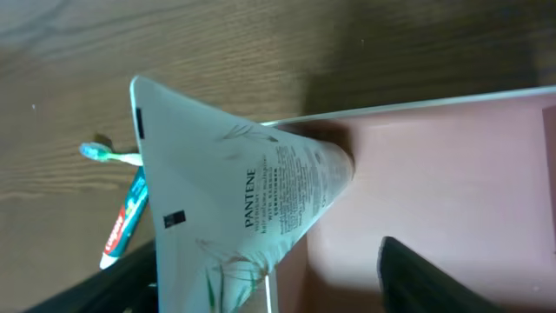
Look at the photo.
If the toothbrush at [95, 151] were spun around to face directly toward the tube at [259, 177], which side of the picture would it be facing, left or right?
right
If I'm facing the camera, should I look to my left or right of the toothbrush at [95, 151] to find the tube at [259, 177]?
left
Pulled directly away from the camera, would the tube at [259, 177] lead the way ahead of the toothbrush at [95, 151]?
no
